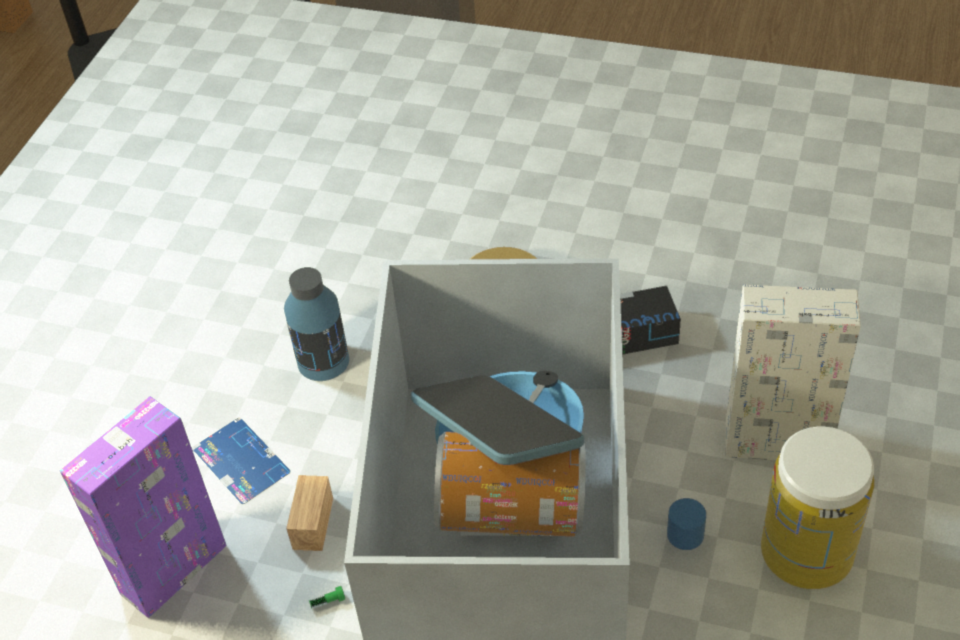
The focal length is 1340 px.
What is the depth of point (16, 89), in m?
3.070
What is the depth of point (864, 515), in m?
1.043
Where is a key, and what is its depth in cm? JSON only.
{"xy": [543, 383], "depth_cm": 112.3}
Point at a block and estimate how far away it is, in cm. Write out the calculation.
Pixel: (310, 513)
Edge pixels: (302, 549), (317, 476)
Size in the image = √((317 - 302)² + (549 - 476)²) = 75 px
Real size ≈ 6.3 cm
Depth = focal length · real size / size in the image = 1340 · 6.3 / 75 = 112.6 cm
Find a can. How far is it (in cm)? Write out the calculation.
Pixel: (507, 491)
Edge pixels: (435, 480), (584, 487)
Size in the image = √((584 - 435)² + (487 - 480)²) = 149 px
Real size ≈ 10.9 cm
Depth = focal length · real size / size in the image = 1340 · 10.9 / 149 = 98.0 cm
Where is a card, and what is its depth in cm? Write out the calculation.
Pixel: (241, 460)
Edge pixels: (219, 479), (262, 441)
Size in the image = √((262 - 219)² + (479 - 441)²) = 57 px
Real size ≈ 5.3 cm
Depth = focal length · real size / size in the image = 1340 · 5.3 / 57 = 124.6 cm
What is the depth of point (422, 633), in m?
1.017
